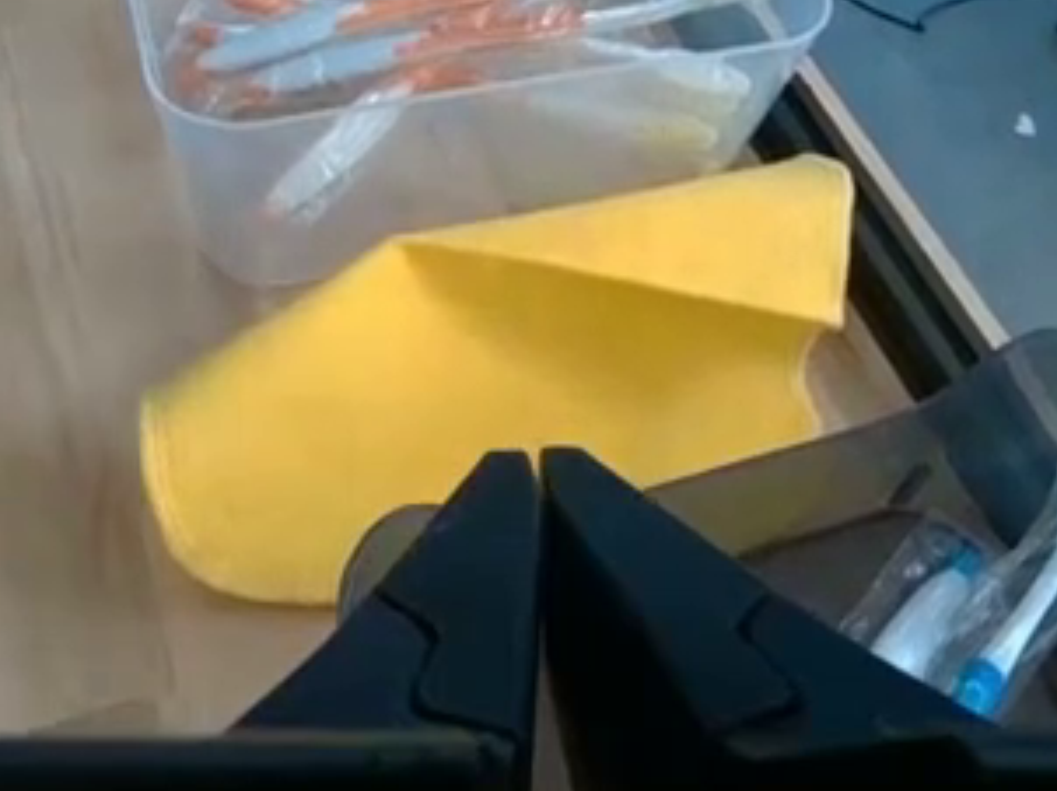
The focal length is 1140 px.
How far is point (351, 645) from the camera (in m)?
0.067
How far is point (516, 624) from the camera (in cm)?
6.9
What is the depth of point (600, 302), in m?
0.324
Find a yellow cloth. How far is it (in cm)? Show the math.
Location: (603, 327)
Opposite edges: (152, 492), (844, 254)
Size in the image = √((844 - 152)² + (492 - 254)²) = 732 px
Physical size ≈ 20.2 cm
Distance from the camera = focal length × physical size / size in the image = 1140 × 20.2 / 732 = 31.5 cm
